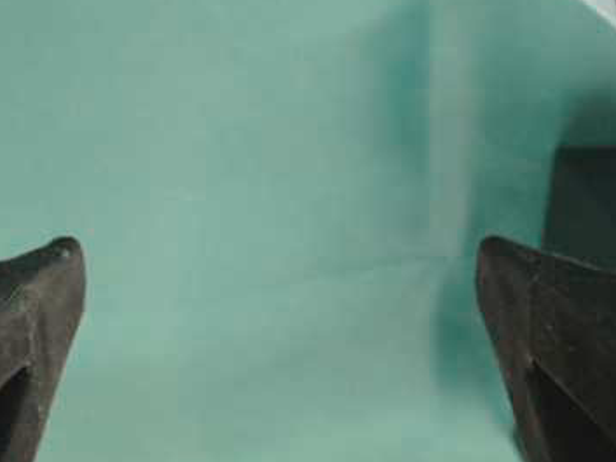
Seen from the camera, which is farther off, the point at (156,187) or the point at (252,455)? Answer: point at (252,455)
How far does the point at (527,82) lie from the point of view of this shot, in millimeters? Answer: 412
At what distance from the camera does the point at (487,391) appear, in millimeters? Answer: 475
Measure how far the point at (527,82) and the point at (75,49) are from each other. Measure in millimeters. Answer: 164
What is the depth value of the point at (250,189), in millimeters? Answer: 411
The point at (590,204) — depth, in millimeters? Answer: 399
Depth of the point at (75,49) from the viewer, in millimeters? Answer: 374
